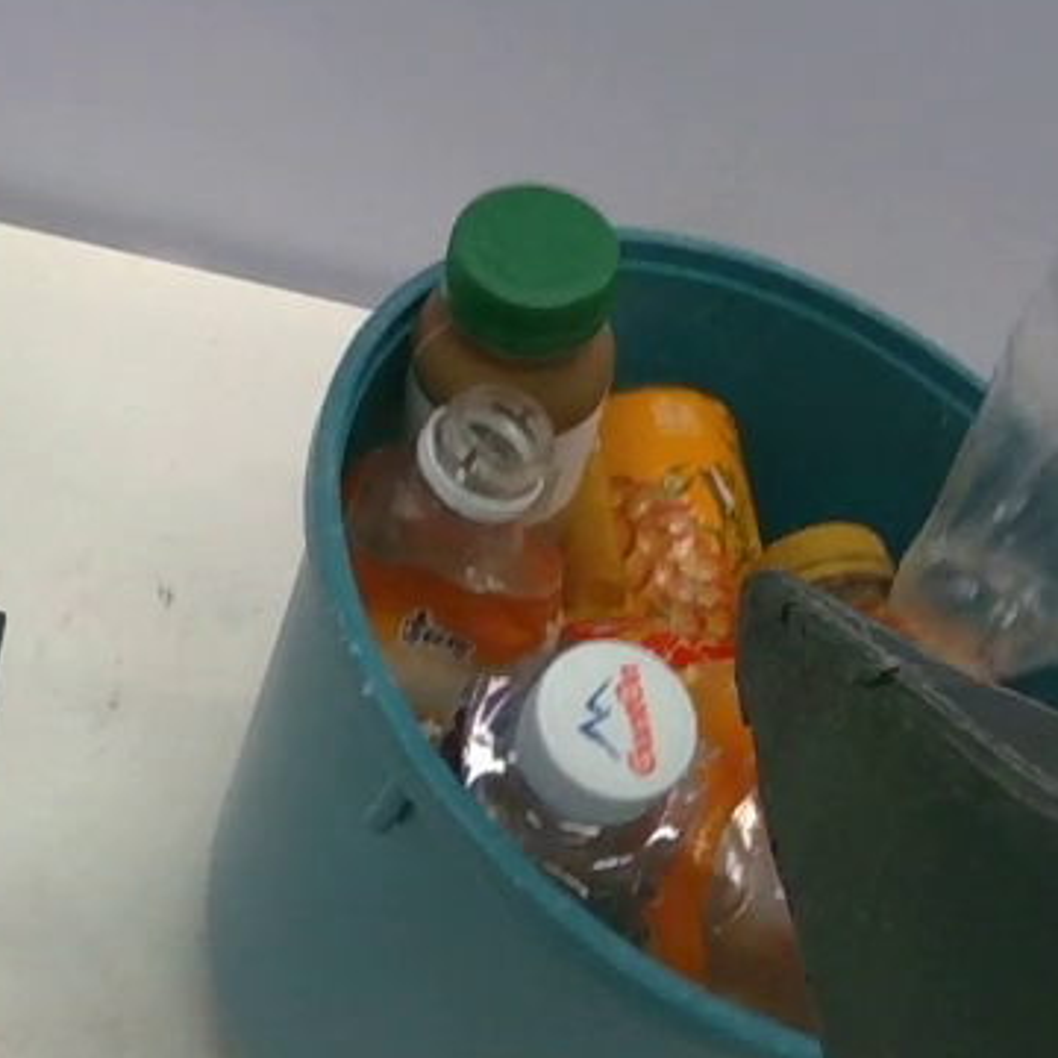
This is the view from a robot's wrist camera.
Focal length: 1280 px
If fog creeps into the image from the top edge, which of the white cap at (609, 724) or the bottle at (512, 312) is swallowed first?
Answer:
The bottle.
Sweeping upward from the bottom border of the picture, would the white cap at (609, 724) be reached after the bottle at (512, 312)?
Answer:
No.
